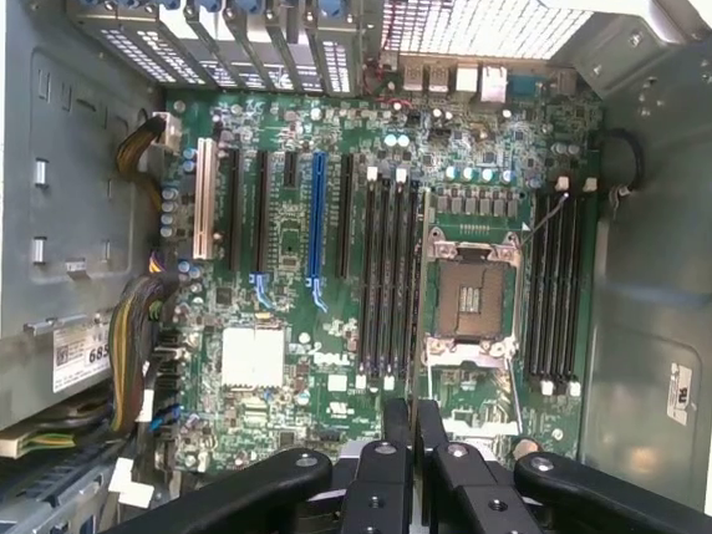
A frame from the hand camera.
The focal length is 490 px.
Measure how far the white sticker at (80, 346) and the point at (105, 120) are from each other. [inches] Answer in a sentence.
Going straight from the white sticker at (80, 346) to the point at (105, 120) covers 5.3 inches.

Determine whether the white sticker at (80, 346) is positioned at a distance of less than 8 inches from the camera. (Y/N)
N.

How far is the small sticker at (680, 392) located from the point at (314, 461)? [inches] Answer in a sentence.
Measured in 3D, the distance from the small sticker at (680, 392) to the point at (314, 461) is 9.4 inches.

